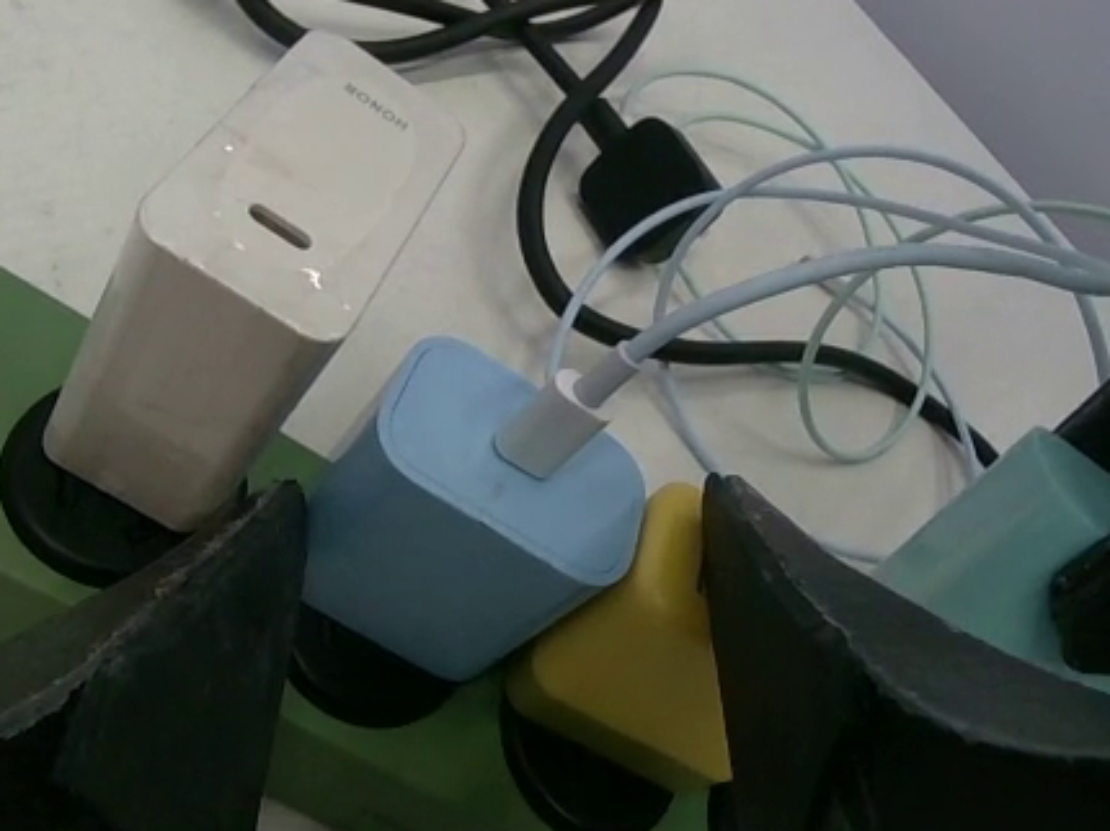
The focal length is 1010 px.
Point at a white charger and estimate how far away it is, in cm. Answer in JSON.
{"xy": [249, 313], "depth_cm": 11.9}
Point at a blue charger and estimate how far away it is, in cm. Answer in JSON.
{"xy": [468, 509], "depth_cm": 13.4}
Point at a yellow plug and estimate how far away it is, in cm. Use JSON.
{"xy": [636, 638], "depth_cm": 14.4}
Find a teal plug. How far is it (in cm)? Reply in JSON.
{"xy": [997, 535], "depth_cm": 14.2}
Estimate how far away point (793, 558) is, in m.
0.11
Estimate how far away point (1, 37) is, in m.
0.23
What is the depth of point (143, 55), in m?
0.25
